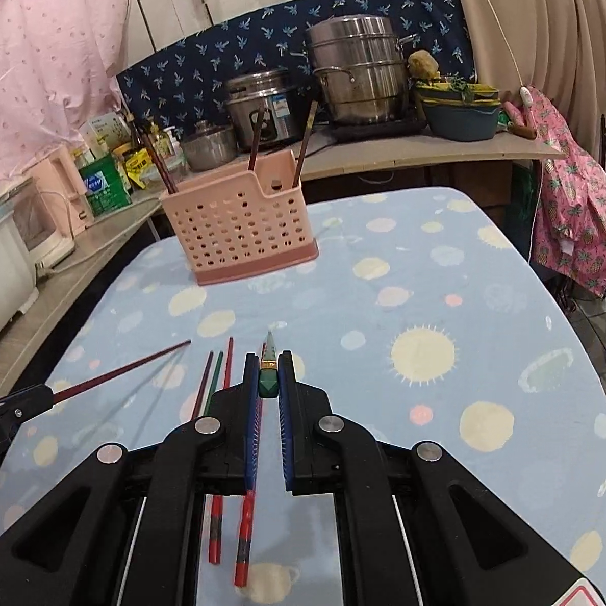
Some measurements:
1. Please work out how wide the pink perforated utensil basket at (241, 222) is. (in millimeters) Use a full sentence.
For the pink perforated utensil basket at (241, 222), the width is 181 millimeters.
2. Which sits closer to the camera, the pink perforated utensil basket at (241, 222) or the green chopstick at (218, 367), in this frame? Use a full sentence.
Between the pink perforated utensil basket at (241, 222) and the green chopstick at (218, 367), the one closer to the camera is the green chopstick.
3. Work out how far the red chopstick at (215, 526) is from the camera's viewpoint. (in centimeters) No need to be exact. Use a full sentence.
Looking through the camera, the red chopstick at (215, 526) is about 18 centimeters away.
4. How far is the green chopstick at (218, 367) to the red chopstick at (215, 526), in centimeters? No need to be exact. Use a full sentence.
The vector from the green chopstick at (218, 367) to the red chopstick at (215, 526) has a length of 17 centimeters.
